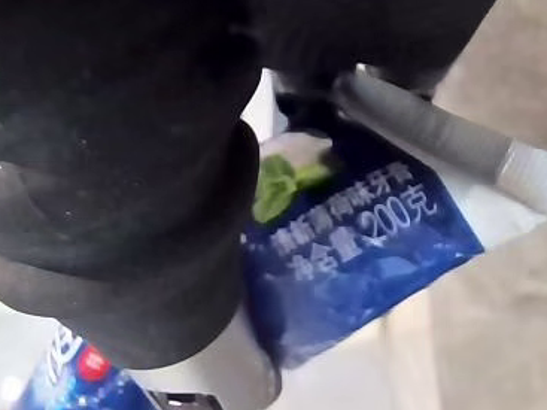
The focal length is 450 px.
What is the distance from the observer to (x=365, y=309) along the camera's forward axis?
0.301ft

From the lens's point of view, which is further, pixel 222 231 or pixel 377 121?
pixel 377 121

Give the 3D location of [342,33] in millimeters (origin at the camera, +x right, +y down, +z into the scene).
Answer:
(12, -31, 82)

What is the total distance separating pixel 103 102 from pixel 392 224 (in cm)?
6.2

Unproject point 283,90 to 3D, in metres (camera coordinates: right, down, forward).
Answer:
(0.002, -0.026, 0.102)

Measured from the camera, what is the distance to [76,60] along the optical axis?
44 millimetres

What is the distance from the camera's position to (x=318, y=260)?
0.090 meters

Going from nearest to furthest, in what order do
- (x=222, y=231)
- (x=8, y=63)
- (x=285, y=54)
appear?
(x=8, y=63), (x=222, y=231), (x=285, y=54)

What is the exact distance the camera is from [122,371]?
0.081 metres

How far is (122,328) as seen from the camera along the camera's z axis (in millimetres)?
66

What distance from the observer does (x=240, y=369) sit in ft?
0.265

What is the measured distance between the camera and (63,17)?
0.042 metres

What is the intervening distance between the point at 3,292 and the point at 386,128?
77 mm

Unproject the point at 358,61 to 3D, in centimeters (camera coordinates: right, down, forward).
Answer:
(1.7, -2.9, 9.4)

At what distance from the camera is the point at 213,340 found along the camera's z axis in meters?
0.075

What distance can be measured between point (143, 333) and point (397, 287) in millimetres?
51

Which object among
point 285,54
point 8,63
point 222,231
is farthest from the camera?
point 285,54

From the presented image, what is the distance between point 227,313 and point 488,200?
0.057m

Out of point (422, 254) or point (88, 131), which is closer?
point (88, 131)

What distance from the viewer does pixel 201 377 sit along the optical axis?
77mm

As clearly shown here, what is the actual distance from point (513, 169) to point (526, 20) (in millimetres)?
105

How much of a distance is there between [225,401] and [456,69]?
0.484 ft

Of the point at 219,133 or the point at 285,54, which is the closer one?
the point at 219,133
